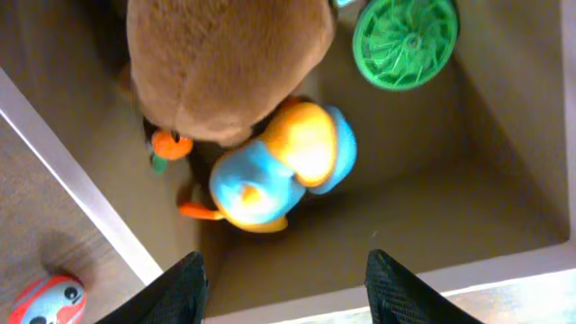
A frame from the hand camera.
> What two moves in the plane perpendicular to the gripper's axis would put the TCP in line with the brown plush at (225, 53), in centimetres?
It's 2.6 cm left and 6.0 cm up in the gripper's frame.
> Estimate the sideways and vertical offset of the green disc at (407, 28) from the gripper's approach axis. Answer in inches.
The alignment correction needed for the green disc at (407, 28) in the gripper's own frame is 2.4 in right and 2.7 in up.
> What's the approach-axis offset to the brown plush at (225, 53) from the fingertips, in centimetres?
5.9 cm in the pointing direction.
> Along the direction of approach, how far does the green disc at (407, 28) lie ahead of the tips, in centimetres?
9.1 cm along the approach axis.
